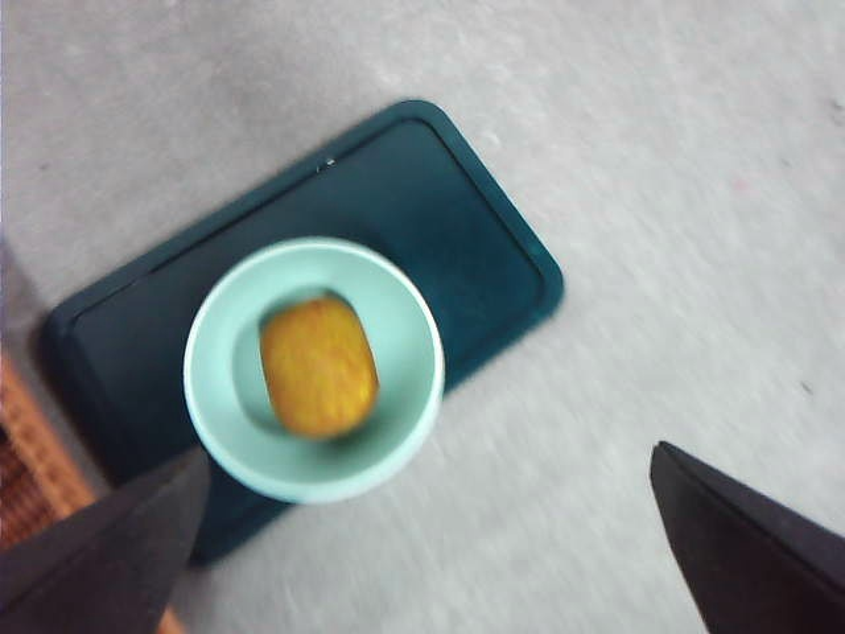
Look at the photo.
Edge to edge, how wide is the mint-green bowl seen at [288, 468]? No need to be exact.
~5 inches
